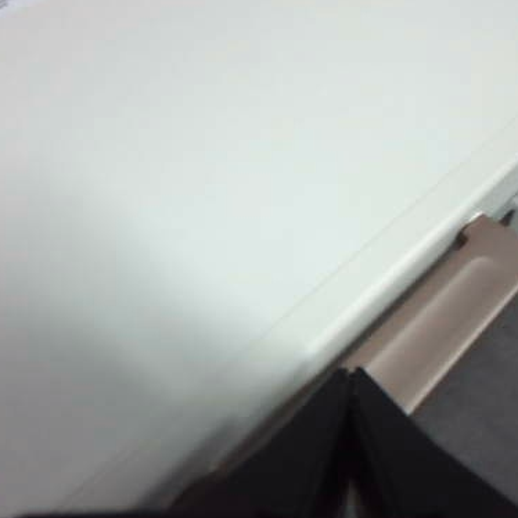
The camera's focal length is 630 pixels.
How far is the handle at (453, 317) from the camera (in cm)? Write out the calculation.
Physical size ≈ 2.3 cm
Endpoints: (420, 288), (477, 338)
Size in pixels = √((477 - 420)² + (338 - 288)²) = 76 px
Distance from the camera = focal length × physical size / size in pixels = 630 × 2.3 / 76 = 19.1 cm
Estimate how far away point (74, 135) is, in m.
0.21
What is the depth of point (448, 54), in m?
0.25
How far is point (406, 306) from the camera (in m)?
0.19
